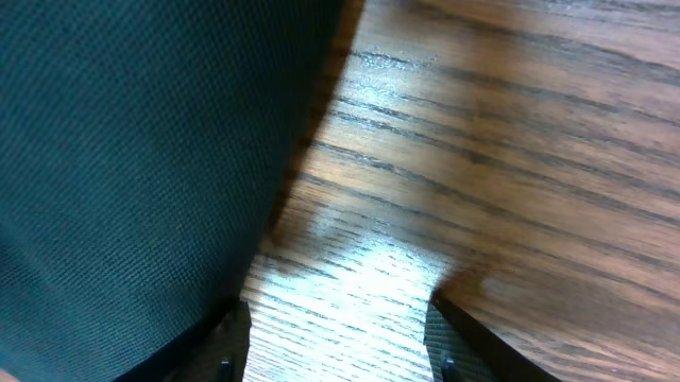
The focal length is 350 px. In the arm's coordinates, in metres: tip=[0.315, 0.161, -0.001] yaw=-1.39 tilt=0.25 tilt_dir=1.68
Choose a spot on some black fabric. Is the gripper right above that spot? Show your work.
Black fabric: pixel (156, 88)
Spot straight below the gripper: (344, 293)
Error right in the picture ≈ -0.027 m
Error up in the picture ≈ 0.062 m
Picture right, in the arm's axes = (cos(yaw), sin(yaw)) = (cos(-1.39), sin(-1.39)) = (0.180, -0.984)
Picture up, in the arm's axes = (-sin(yaw), cos(yaw)) = (0.984, 0.180)
Move = error right × picture right + error up × picture up = -0.027 × (0.180, -0.984) + 0.062 × (0.984, 0.180) = (0.056, 0.038) m
Goal = tip + move = (0.315, 0.161) + (0.056, 0.038) = (0.371, 0.199) m
Length of the move = √(0.056² + 0.038²) = 0.068 m
Lined up (within 0.02 m)? 0.068 ≥ 0.02, so no
